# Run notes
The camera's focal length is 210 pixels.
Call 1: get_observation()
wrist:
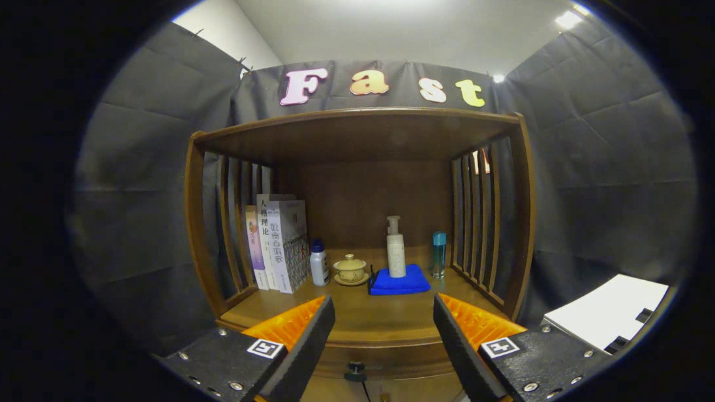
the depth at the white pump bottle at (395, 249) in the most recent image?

It's 20 inches away.

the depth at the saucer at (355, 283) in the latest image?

19 inches, roughly.

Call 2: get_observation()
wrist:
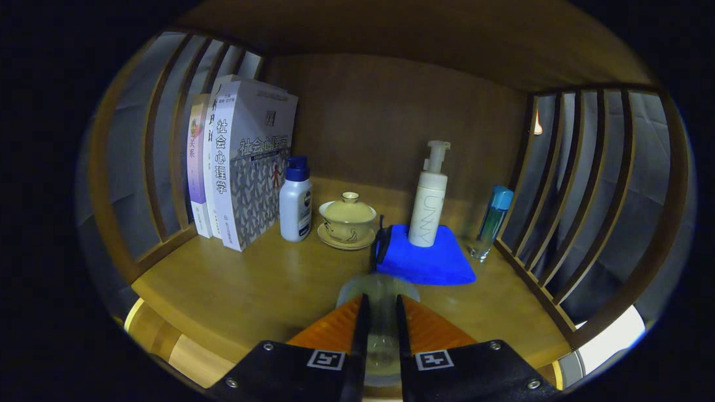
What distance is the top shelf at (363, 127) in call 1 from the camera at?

That's 12 inches.

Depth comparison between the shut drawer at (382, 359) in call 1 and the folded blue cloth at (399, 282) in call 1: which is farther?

Farther: the folded blue cloth

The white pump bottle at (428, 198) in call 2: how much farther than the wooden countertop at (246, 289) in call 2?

The white pump bottle at (428, 198) in call 2 is farther by 3 inches.

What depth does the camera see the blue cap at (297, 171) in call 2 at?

Roughly 11 inches from the viewpoint.

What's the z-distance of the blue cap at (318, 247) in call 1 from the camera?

Maybe 19 inches.

